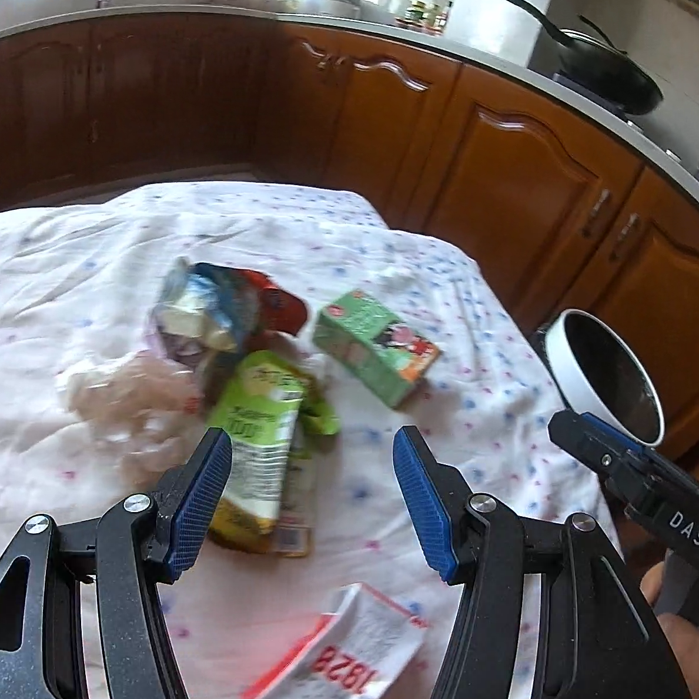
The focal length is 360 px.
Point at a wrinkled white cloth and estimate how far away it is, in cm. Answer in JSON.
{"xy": [3, 320], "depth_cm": 21.8}
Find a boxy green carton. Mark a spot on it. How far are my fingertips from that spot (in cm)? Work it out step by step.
Where the fingertips would meet: at (308, 436), depth ≈ 13.1 cm
Boxy green carton: at (374, 345), depth ≈ 24.2 cm
Ahead = object depth - fingertip depth = 24.2 - 13.1 = 11.1 cm
Right of the fingertips ≈ 4.4 cm
Down from the fingertips ≈ -3.2 cm
Distance = √(ahead² + right² + down²) = √(11.1² + 4.4² + (-3.2)²) = 12.4 cm
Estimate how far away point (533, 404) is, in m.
0.273
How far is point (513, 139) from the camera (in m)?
0.580
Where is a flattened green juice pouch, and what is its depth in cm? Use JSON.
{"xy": [262, 443], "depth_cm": 18.4}
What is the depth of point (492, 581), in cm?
5.1
